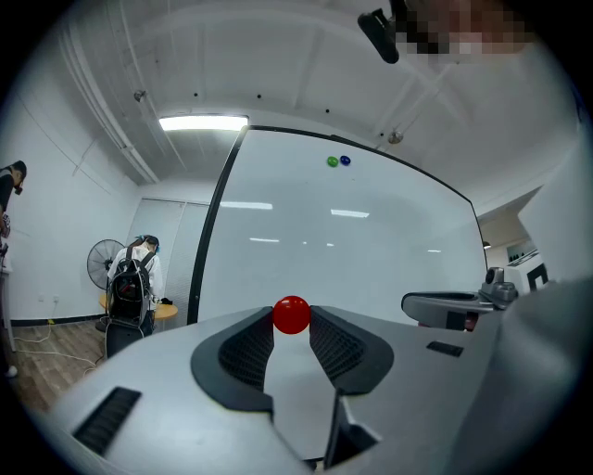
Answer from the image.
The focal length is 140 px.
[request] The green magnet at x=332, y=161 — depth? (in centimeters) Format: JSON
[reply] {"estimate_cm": 31.2}
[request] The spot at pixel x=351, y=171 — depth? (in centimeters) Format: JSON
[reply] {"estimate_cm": 32.2}
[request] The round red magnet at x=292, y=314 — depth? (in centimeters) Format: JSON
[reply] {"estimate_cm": 10.5}
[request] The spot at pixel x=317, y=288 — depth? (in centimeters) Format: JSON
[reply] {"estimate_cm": 22.7}
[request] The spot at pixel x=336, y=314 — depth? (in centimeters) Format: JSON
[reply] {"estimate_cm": 8.9}
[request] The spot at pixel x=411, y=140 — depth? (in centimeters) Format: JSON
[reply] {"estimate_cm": 176.3}
